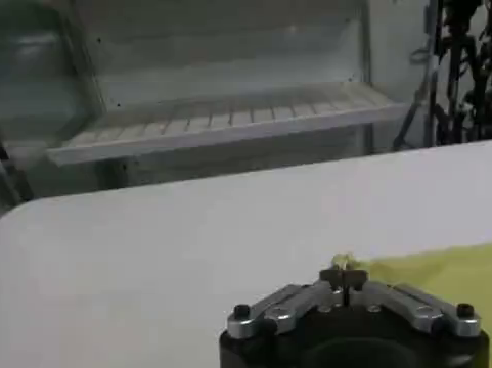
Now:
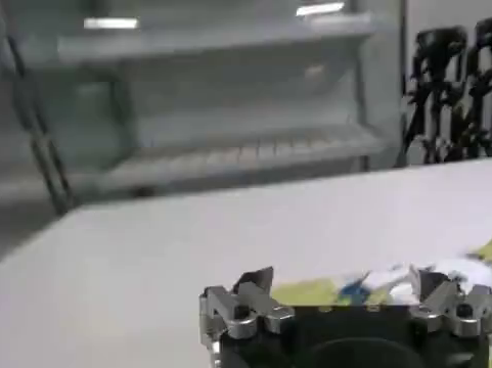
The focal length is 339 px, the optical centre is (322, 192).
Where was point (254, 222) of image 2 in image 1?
[290, 228]
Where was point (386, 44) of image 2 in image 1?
out of view
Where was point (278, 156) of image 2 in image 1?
[274, 124]
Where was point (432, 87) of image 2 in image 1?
[451, 42]
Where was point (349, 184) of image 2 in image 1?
[403, 167]
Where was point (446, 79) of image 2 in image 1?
[469, 33]
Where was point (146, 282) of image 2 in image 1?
[142, 352]
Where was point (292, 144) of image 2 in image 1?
[291, 107]
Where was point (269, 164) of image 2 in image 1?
[267, 132]
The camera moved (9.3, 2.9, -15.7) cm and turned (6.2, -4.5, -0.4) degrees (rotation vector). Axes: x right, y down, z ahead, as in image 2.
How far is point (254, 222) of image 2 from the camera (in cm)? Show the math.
Same point in image 1: (290, 228)
Lens distortion: small
Corrected for the turn = (290, 228) rotated by (-6.2, 4.5, 0.4) degrees = (316, 265)
Parallax in x = 316 − 254 = 62 px
Pixels from centre = 316 − 322 = -6 px
Depth = (focal length × move right − pixels from centre × move ahead) / parallax = (339 × 9.3 − (-6) × (-15.7)) / 62 = (3152.7 − 94.2) / 62 = 3058.5 / 62 = 49.3 cm
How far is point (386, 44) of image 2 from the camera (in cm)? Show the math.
Same point in image 1: out of view, so can't triangulate
Depth ≈ 99.1 cm
